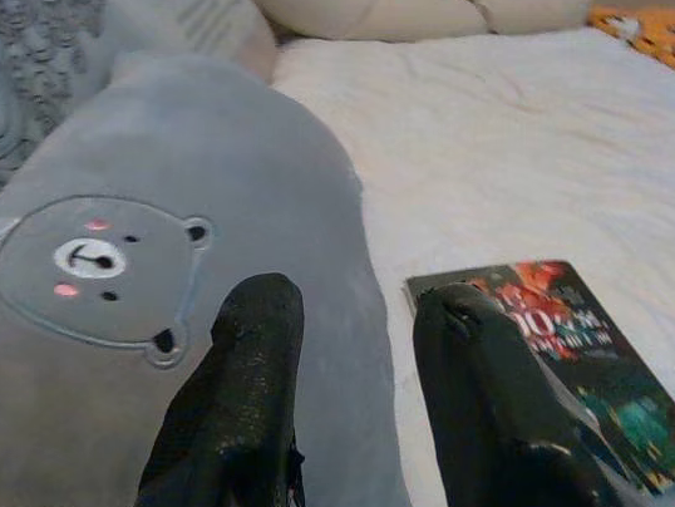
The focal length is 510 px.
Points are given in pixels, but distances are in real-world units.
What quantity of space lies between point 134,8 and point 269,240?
1.172ft

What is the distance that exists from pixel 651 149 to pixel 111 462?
28.73 inches

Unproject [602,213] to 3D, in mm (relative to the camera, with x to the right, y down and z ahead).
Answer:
(280, -41, 555)

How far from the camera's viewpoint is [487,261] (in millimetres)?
481

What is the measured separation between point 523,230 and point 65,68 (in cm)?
42.9

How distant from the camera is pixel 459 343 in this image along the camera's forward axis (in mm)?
78

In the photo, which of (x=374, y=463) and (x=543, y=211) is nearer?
(x=374, y=463)

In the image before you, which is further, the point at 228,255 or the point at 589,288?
the point at 589,288

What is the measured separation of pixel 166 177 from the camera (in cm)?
24.5

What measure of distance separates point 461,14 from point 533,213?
751 millimetres

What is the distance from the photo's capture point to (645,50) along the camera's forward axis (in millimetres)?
1018

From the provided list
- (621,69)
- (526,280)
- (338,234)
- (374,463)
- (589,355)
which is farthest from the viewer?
(621,69)

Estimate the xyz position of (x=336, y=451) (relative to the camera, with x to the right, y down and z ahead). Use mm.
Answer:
(0, 87, 225)

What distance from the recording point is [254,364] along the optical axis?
7.0cm

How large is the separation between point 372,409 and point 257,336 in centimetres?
19.4

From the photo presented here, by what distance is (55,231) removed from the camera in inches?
7.99

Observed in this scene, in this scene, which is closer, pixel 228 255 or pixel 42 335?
pixel 42 335

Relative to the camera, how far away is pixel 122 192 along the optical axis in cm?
22.8

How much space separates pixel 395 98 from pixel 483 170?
0.863 feet

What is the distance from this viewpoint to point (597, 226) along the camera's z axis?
536 millimetres

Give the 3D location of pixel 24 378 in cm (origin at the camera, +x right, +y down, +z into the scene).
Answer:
(-10.8, 4.3, 17.2)

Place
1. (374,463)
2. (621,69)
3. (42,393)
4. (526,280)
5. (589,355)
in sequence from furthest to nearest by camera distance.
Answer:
(621,69) → (526,280) → (589,355) → (374,463) → (42,393)

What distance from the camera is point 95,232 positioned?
208 millimetres
